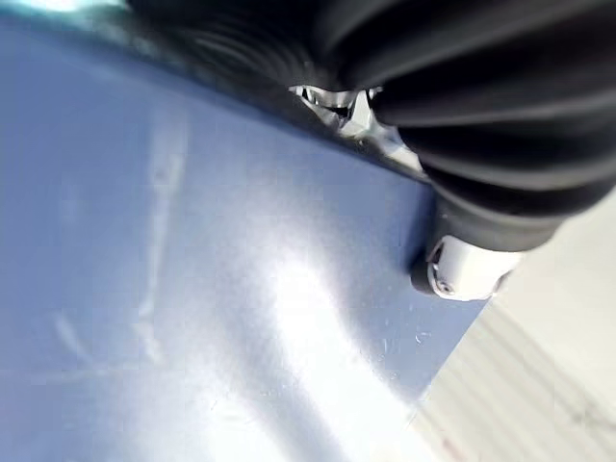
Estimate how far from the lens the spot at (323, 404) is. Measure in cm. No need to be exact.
~11 centimeters
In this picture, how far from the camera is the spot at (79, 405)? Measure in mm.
~60 millimeters
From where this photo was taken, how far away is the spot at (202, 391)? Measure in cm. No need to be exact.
~7 centimeters
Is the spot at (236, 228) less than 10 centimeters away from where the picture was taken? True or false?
True
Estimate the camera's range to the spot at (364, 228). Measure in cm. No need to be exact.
~8 centimeters
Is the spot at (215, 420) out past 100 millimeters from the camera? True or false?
False
